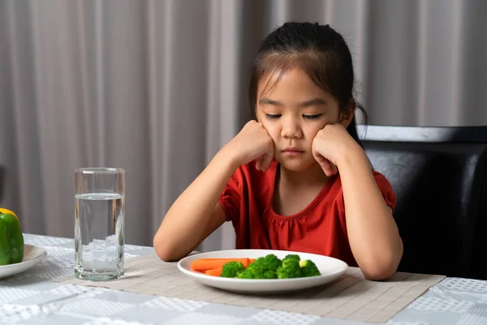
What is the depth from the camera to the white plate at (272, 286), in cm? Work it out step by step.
Opposite edges: (177, 267), (347, 267)
Actual span across the line of sight ~ 20.9 cm
Span in pixels = 347 - 177 = 170 px
Focal length ~ 1050 px
Distance from the camera = focal length * actual span / span in pixels = 1050 * 20.9 / 170 = 129.1 cm
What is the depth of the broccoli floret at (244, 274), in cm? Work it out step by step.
Opposite edges: (237, 275), (253, 275)
Actual span across the line of sight ~ 2.0 cm
Span in pixels = 253 - 237 = 16 px
Distance from the camera = focal length * actual span / span in pixels = 1050 * 2.0 / 16 = 131.2 cm
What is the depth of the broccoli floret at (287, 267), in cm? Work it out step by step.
Opposite edges: (276, 272), (301, 272)
Actual span across the line of sight ~ 3.1 cm
Span in pixels = 301 - 276 = 25 px
Distance from the camera = focal length * actual span / span in pixels = 1050 * 3.1 / 25 = 130.2 cm
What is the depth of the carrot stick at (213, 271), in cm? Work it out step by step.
Opposite edges: (205, 271), (221, 271)
Actual span across the line of sight ~ 2.2 cm
Span in pixels = 221 - 205 = 16 px
Distance from the camera = focal length * actual span / span in pixels = 1050 * 2.2 / 16 = 144.4 cm
